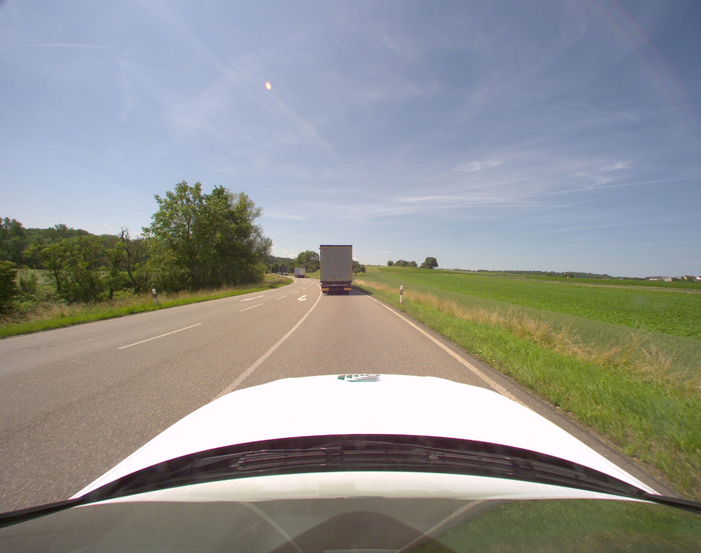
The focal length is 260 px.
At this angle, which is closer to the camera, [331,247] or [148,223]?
[331,247]

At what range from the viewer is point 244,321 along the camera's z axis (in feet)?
30.0

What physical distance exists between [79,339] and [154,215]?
25.6 meters

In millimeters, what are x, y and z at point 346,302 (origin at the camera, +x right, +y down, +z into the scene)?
(-562, 1576, 15499)

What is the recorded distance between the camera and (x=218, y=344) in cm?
603

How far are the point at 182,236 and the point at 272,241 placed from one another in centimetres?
2178

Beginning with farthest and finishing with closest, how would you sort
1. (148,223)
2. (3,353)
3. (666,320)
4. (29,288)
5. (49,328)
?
1. (148,223)
2. (666,320)
3. (29,288)
4. (49,328)
5. (3,353)

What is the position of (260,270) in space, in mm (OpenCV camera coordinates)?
(-20082, -858, 55352)

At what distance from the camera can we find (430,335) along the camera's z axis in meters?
6.59

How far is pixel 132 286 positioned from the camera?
70.4ft

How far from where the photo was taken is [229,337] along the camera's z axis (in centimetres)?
676

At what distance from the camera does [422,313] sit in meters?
10.3

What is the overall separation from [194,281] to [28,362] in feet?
91.0

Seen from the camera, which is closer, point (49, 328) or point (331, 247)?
point (49, 328)

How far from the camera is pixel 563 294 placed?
134 feet

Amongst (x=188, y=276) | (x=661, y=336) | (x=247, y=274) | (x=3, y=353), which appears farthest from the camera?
(x=247, y=274)

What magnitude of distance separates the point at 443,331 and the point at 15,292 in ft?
61.8

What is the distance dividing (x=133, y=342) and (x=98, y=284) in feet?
57.4

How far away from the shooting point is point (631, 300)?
1251 inches

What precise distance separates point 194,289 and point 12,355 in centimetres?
2668

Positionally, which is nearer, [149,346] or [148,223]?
[149,346]

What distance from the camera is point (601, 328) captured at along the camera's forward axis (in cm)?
1230

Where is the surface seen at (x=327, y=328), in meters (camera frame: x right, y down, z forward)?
(-0.81, 1.56, 7.71)
